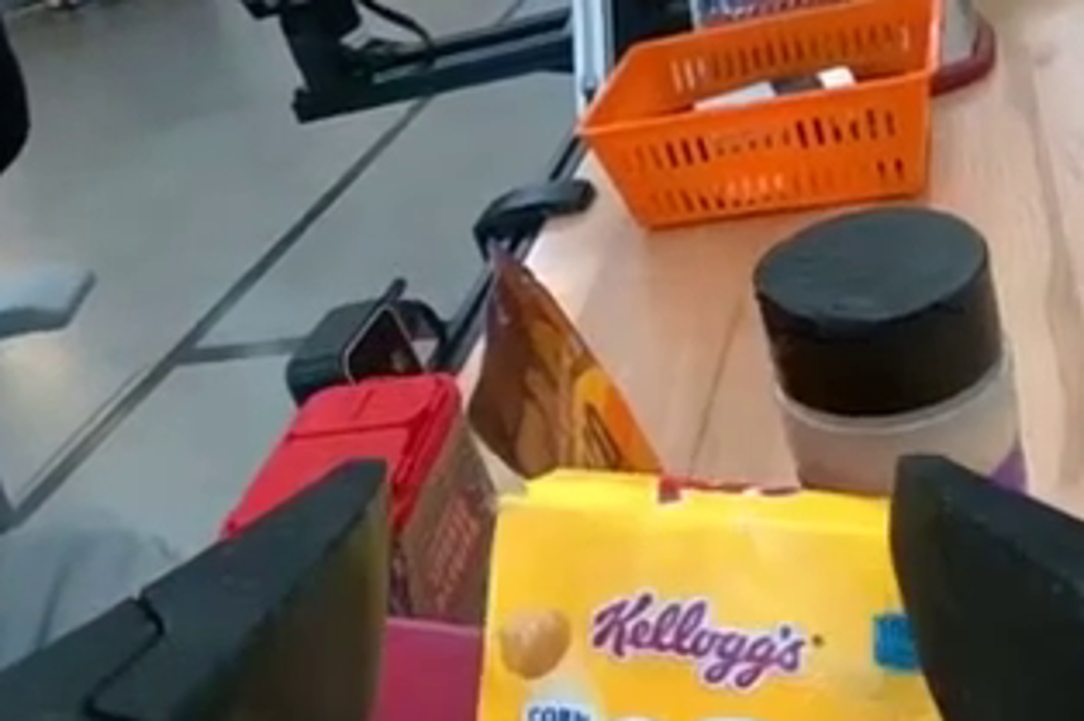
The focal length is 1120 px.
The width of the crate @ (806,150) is 14 cm.
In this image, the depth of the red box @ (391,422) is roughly 28 cm.
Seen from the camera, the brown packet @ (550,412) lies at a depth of 21 cm.
